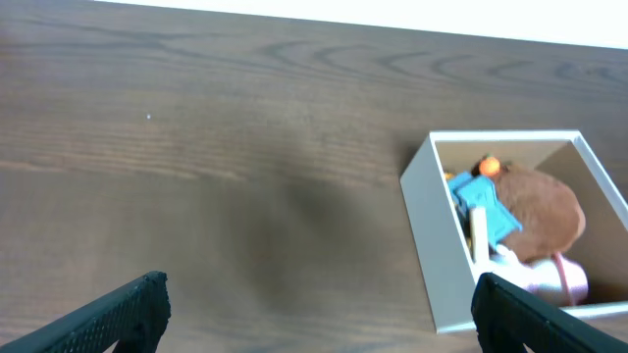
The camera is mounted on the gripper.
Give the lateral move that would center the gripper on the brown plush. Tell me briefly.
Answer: Estimate: 233 millimeters to the right.
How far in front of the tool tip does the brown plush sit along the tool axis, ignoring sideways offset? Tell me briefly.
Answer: About 215 millimeters.
